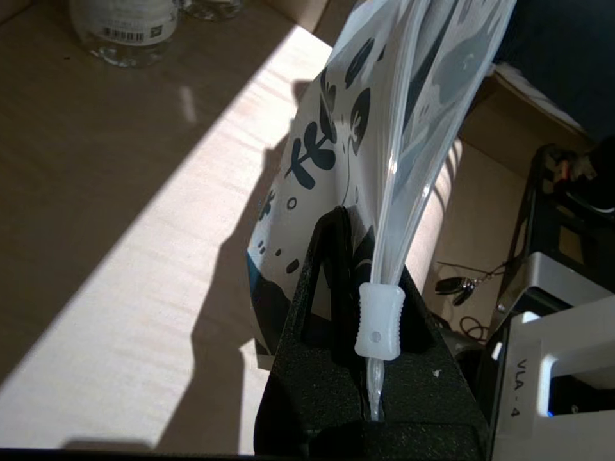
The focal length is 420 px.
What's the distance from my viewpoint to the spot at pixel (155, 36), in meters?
0.289 meters

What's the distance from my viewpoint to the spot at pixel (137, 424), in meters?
0.209 meters

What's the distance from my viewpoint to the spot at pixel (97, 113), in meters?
0.278 meters

